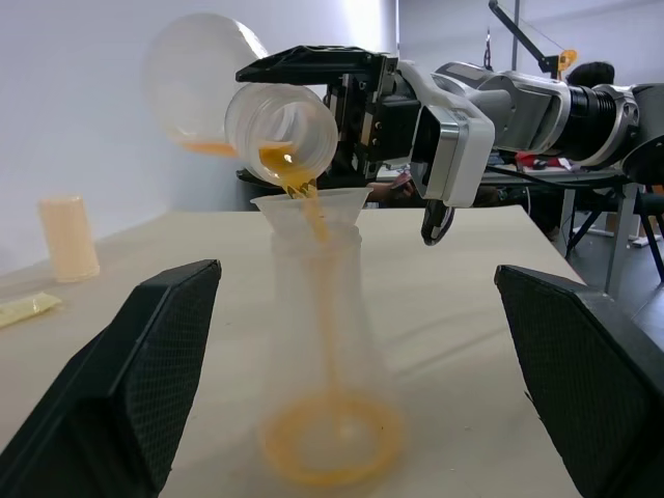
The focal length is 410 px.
Estimate how far point column 56, row 293 lies from point column 423, row 358 in the physical scene. Reply in plain English. Point column 423, row 358 and point column 56, row 293 are 17.7 inches apart.
Point column 423, row 358 is how far from the camera? Reply in plain English. The image puts point column 423, row 358 at a depth of 12.0 inches.
I'd like the distance from the camera to point column 468, row 184. Reply in plain English. In this image, the depth of point column 468, row 184 is roughly 7.8 inches.
